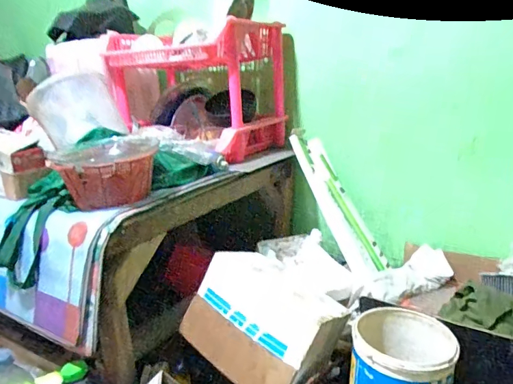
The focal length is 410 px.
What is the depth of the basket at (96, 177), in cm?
83.7
